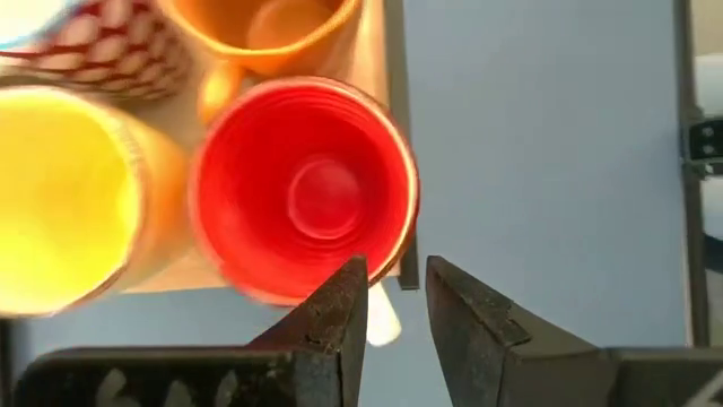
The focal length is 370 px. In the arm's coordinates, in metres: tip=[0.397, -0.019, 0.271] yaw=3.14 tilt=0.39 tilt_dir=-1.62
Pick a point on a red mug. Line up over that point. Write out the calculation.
Red mug: pixel (302, 193)
Spot straight below the gripper: (371, 236)
Gap right in the image ≈ -0.041 m
Gap up in the image ≈ 0.030 m
Image right, in the arm's axes = (cos(yaw), sin(yaw)) = (cos(3.14), sin(3.14)) = (-1.000, 0.002)
Image up, in the arm's axes = (-sin(yaw), cos(yaw)) = (-0.002, -1.000)
Move = gap right × image right + gap up × image up = -0.041 × (-1.000, 0.002) + 0.030 × (-0.002, -1.000) = (0.041, -0.030) m
Target = tip + move = (0.397, -0.019) + (0.041, -0.030) = (0.438, -0.049) m
Distance to move = √(0.041² + (-0.030)²) = 0.051 m
Lined up to begin with (within 0.02 m)? 0.051 ≥ 0.02, so no
